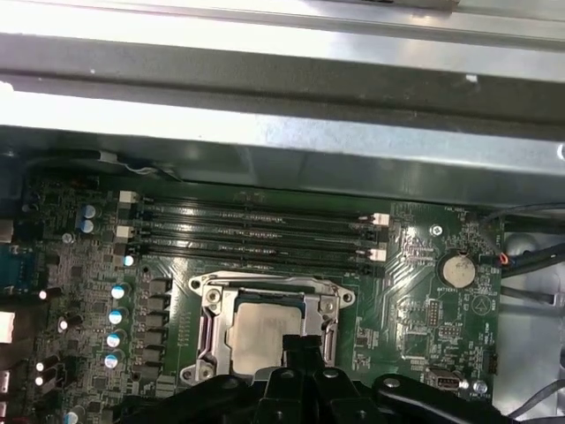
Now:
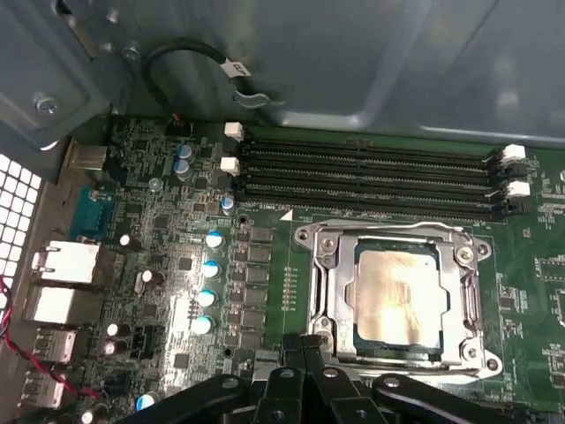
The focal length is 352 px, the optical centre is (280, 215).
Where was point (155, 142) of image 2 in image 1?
[66, 196]
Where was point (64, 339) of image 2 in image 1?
[2, 377]
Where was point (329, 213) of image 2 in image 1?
[220, 264]
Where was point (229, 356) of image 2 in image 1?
[136, 379]
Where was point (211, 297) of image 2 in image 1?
[117, 339]
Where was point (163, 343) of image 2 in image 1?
[85, 369]
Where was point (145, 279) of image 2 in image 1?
[62, 326]
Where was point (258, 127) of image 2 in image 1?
[157, 182]
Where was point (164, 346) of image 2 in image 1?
[86, 372]
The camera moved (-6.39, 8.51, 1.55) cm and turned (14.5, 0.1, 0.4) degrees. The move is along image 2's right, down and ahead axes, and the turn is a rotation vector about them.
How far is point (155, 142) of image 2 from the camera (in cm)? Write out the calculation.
Match in image 1: (66, 196)
Lens distortion: small
Without the rotation = (66, 196) rotated by (-14.5, -0.1, -0.4) degrees = (61, 288)
Shift in y = 288 - 142 = 146 px
Pixels from centre = 288 - 215 = 73 px
Depth = (focal length * move down - pixels from centre * move ahead) / shift = (352 * 8.51 - 73 * 1.55) / 146 = (2995.52 - 113.15) / 146 = 2882.37 / 146 = 19.7 cm
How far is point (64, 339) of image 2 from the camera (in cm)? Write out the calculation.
Match in image 1: (2, 377)
Lens distortion: small
Without the rotation = (2, 377) rotated by (-14.5, -0.1, -0.4) degrees = (-46, 505)
Shift in y = 505 - 339 = 166 px
Pixels from centre = 505 - 215 = 290 px
Depth = (focal length * move down - pixels from centre * move ahead) / shift = (352 * 8.51 - 290 * 1.55) / 166 = (2995.52 - 449.5) / 166 = 2546.02 / 166 = 15.3 cm
